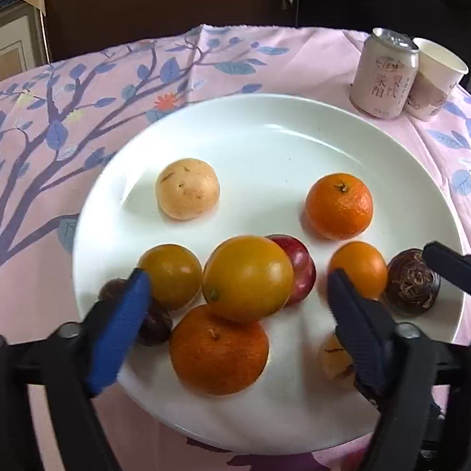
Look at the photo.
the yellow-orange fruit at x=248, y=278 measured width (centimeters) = 3.6
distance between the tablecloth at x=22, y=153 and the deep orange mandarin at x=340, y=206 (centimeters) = 30.8
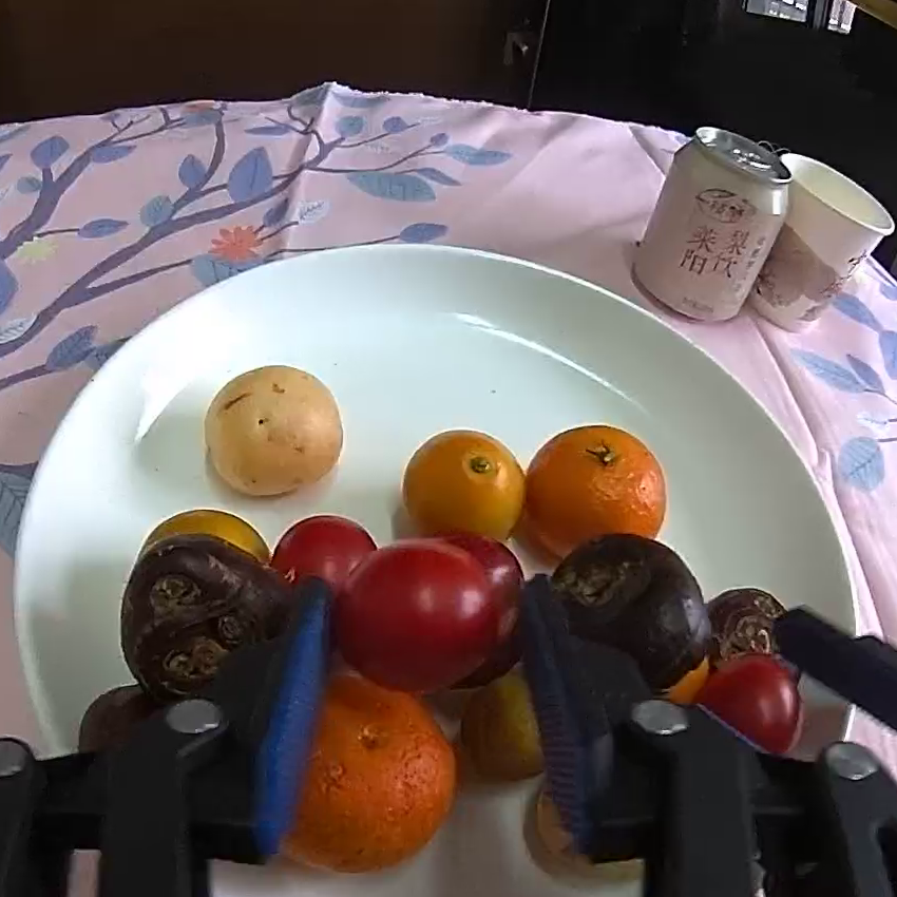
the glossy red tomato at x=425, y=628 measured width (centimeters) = 3.1
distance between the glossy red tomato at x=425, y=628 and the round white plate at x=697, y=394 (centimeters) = 17.7
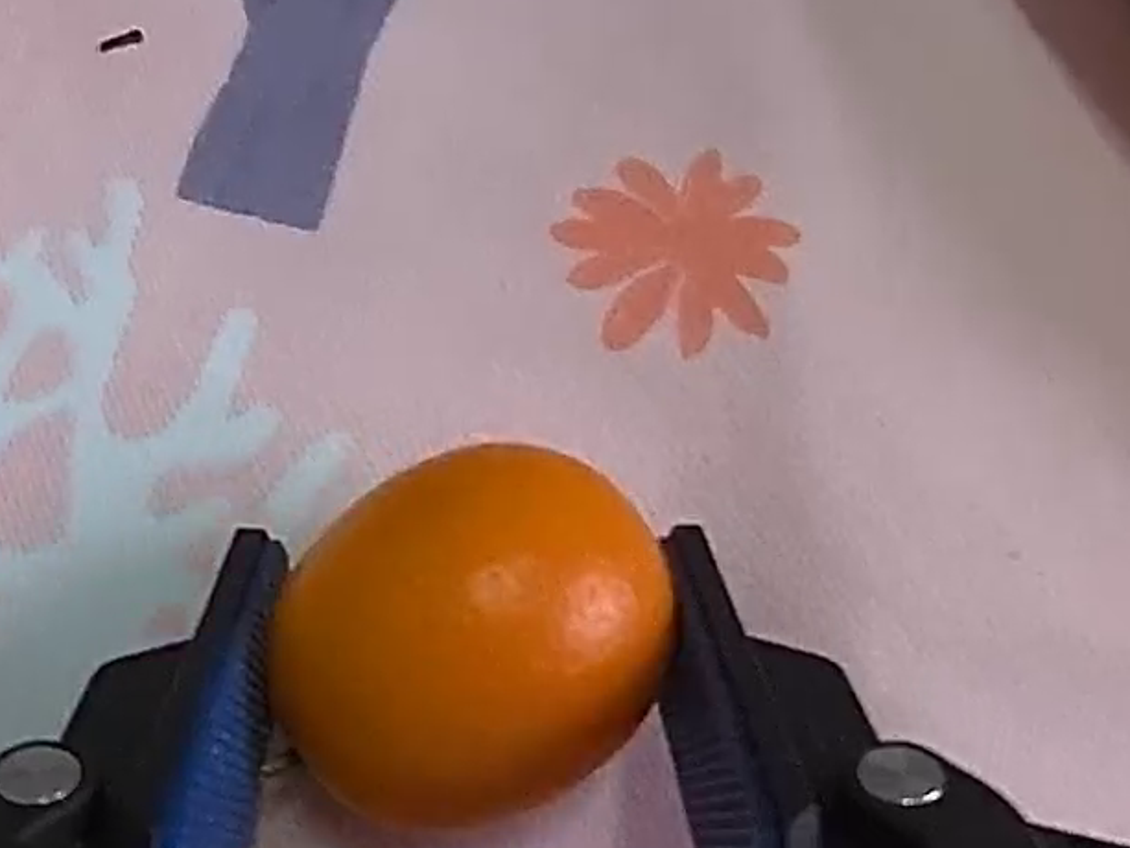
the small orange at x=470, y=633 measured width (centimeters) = 4.1
